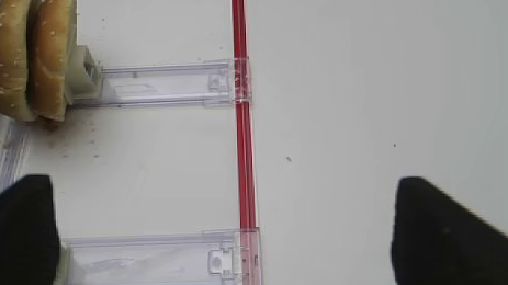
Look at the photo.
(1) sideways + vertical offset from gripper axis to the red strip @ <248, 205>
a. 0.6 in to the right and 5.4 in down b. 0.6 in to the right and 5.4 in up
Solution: a.
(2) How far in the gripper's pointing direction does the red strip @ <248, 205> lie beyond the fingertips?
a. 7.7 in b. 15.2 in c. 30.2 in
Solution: a.
